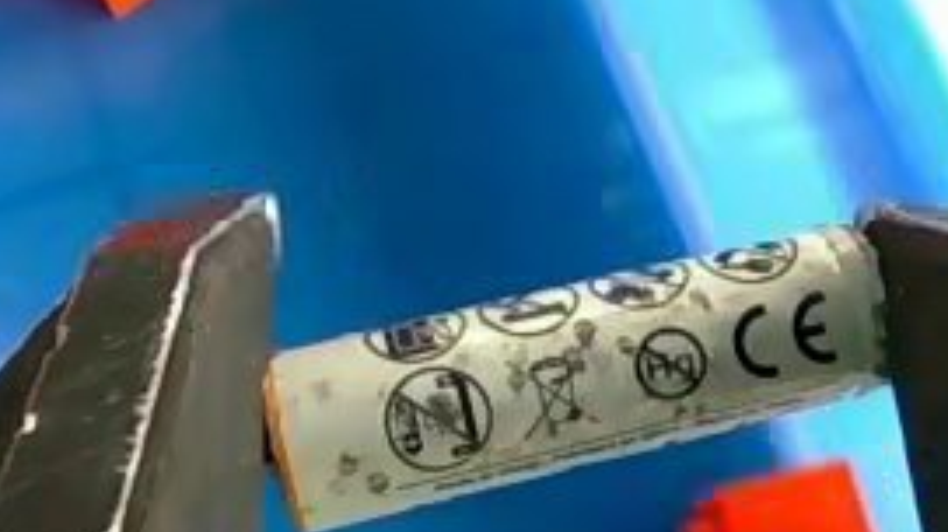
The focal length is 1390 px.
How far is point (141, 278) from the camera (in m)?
0.086
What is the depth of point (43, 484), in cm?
6.6
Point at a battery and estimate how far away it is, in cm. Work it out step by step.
Position in the image: (575, 376)
Edge pixels: (274, 449), (878, 298)
Size in the image = √((878 − 274)² + (449 − 298)²) = 623 px
True size ≈ 4.7 cm
Distance = focal length × true size / size in the image = 1390 × 4.7 / 623 = 10.5 cm
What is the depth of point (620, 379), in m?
0.102
